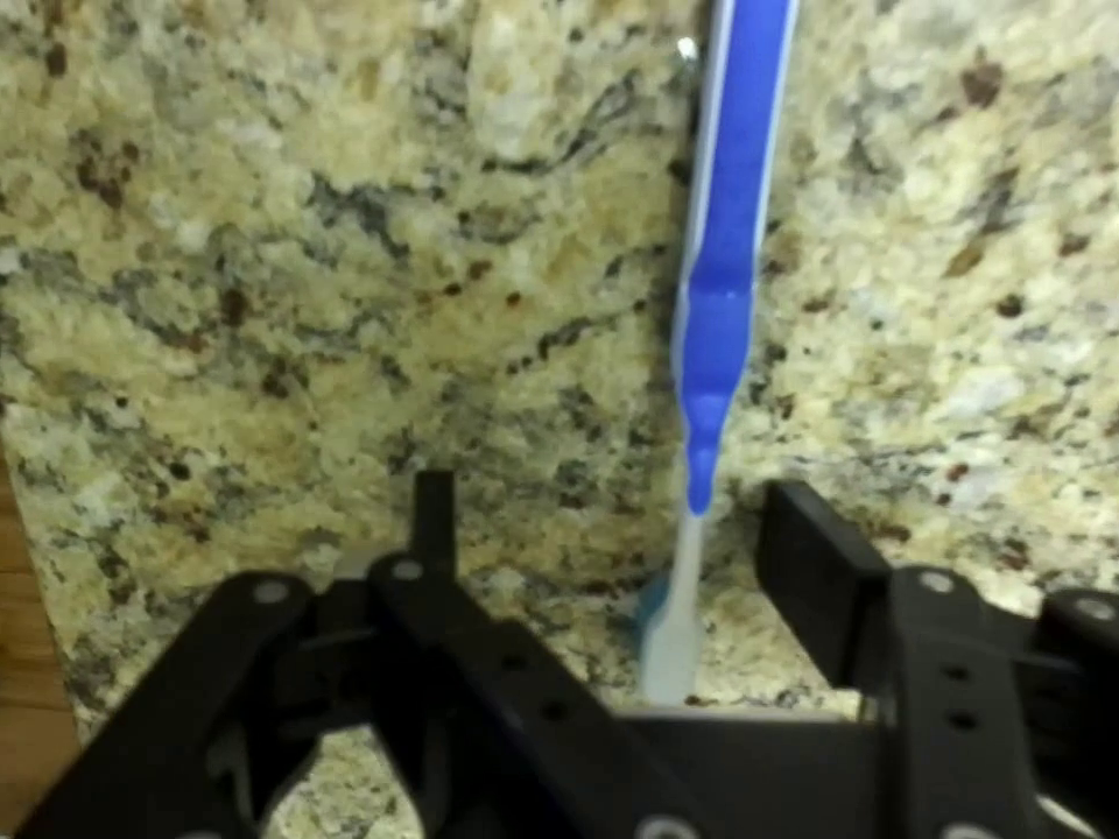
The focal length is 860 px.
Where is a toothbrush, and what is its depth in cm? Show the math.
Position in the image: (715, 330)
Edge pixels: (673, 344), (748, 355)
Size in pixels = sqrt((748 - 673)^2 + (355 - 344)^2) = 76 px
True size: about 1.2 cm
Depth = focal length * true size / size in pixels = 860 * 1.2 / 76 = 13.6 cm
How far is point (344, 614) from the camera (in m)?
0.12
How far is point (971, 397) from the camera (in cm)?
15.2
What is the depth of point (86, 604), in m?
0.19
